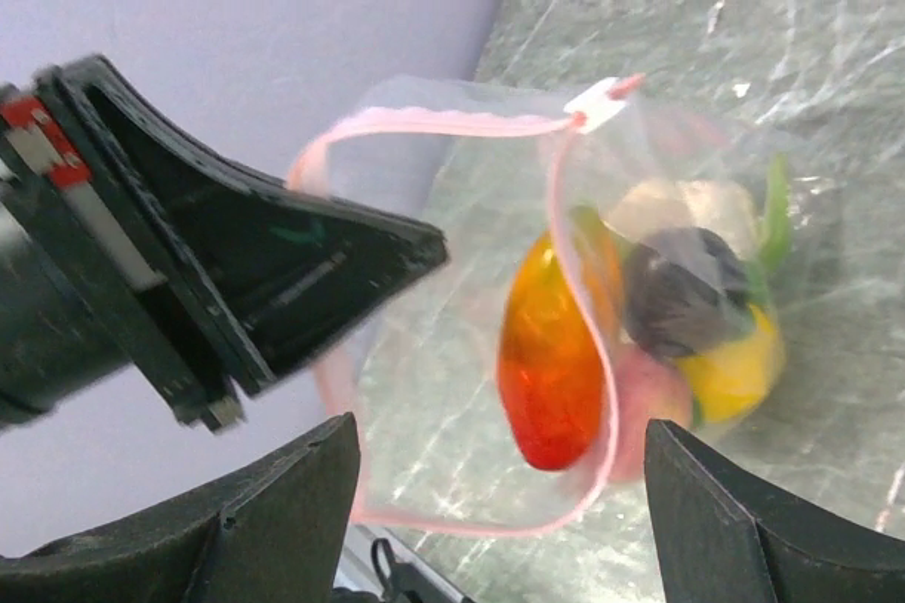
To reach the bag located at (x=470, y=411), the hand has to go left.
Measured from the camera, the bag located at (x=470, y=411) is 563 millimeters away.
